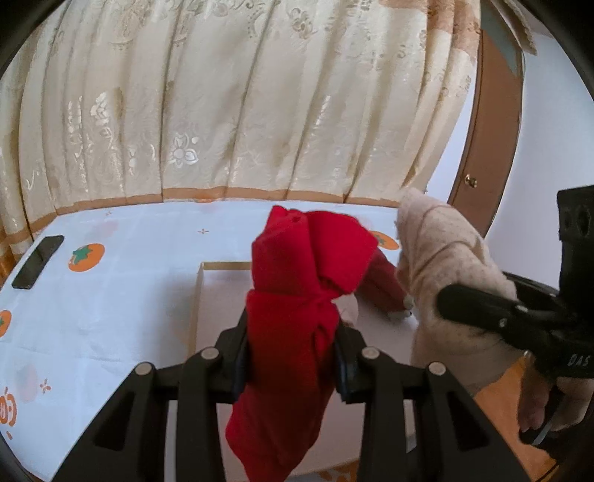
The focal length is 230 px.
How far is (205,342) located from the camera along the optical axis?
218mm

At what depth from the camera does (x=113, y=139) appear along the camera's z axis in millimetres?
328

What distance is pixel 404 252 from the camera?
145mm

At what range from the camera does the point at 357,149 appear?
55.9cm

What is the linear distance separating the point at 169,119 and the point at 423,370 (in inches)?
20.95

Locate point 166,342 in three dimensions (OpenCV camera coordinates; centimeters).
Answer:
(-13.4, 9.6, 20.5)

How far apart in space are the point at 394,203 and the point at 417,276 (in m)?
0.687

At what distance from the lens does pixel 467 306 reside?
0.280 ft

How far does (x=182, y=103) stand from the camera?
1.146 ft

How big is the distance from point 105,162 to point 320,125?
0.514 meters

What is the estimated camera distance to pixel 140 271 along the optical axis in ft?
0.932

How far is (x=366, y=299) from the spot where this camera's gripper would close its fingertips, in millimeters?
221

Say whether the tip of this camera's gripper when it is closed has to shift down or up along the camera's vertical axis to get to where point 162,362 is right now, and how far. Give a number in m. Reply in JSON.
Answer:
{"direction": "down", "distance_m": 0.076}

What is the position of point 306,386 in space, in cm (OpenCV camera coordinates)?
(0.6, 5.3, 7.8)

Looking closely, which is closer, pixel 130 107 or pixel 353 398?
pixel 353 398

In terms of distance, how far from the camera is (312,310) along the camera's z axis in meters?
0.084

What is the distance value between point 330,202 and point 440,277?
56.6 centimetres

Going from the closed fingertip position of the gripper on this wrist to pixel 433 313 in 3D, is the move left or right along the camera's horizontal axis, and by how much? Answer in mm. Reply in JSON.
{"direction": "right", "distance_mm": 77}

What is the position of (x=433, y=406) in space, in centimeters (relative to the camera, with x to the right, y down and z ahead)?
(4.4, 4.7, 4.7)

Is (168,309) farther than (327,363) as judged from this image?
Yes

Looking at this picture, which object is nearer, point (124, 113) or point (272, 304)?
point (272, 304)

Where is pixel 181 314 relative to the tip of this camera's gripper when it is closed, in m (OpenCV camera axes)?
(-0.129, 0.038, 0.112)

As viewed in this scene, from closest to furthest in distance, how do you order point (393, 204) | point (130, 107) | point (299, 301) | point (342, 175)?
point (299, 301) → point (130, 107) → point (342, 175) → point (393, 204)

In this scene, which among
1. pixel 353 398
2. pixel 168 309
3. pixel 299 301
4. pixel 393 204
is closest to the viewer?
pixel 353 398

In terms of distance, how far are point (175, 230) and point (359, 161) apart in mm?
509

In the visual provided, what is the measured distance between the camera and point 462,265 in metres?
0.091

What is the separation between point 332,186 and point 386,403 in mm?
612
